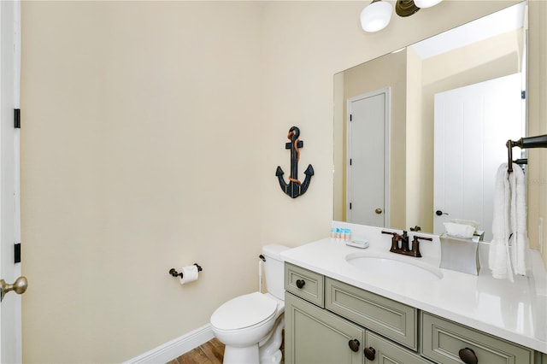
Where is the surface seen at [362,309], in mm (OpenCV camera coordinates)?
(370, 529, 1010)

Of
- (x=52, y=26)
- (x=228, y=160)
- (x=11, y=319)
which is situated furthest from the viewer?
(x=228, y=160)

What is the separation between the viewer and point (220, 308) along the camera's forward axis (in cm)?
162

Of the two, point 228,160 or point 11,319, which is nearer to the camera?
point 11,319

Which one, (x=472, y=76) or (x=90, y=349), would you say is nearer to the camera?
(x=472, y=76)

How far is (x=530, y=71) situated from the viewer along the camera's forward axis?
3.37 feet

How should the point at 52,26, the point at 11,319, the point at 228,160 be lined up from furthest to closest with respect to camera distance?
the point at 228,160
the point at 52,26
the point at 11,319

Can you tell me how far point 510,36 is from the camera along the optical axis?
1077 millimetres

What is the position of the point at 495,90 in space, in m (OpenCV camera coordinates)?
(1.01, -0.42, 1.11)

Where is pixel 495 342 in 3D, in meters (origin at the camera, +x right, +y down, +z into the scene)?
(0.64, 0.46, 0.70)

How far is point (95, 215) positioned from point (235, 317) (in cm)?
103

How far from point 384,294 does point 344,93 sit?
1281 mm

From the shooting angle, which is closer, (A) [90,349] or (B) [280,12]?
(A) [90,349]

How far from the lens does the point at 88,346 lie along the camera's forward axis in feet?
4.63

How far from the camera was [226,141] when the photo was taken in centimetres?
204

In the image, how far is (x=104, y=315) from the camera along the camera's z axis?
1464mm

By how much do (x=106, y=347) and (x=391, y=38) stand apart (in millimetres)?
2522

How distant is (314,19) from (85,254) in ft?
7.19

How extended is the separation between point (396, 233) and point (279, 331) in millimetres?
1081

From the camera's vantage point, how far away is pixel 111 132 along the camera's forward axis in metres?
1.49

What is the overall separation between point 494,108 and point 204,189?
5.85ft

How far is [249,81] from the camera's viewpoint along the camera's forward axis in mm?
2197

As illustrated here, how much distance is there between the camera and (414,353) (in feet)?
2.85
